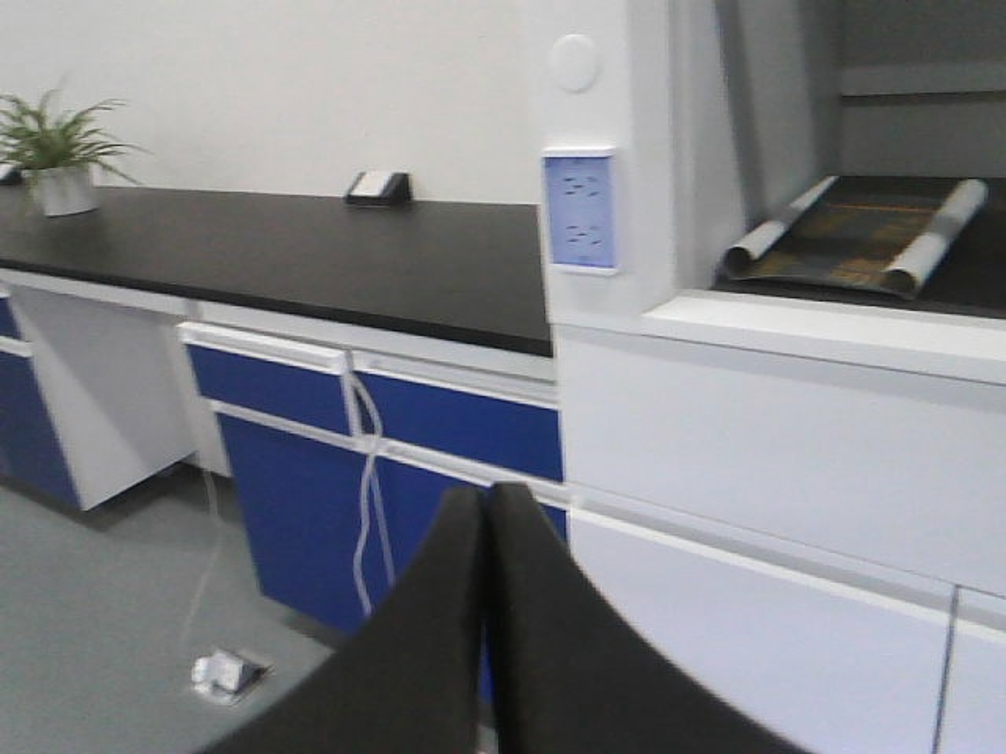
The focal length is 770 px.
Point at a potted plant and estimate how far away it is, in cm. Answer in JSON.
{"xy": [54, 145], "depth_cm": 182.8}
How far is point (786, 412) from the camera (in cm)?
67.8
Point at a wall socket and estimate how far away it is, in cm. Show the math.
Location: (577, 176)
Edge pixels: (578, 151), (581, 271)
Apparent span = sqrt((581 - 578)**2 + (271 - 151)**2) = 120 px
Real span ~ 10.9 cm
Depth = focal length * real span / apparent span = 770 * 10.9 / 120 = 69.9 cm
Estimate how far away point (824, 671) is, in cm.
74.3
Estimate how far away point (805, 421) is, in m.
0.672
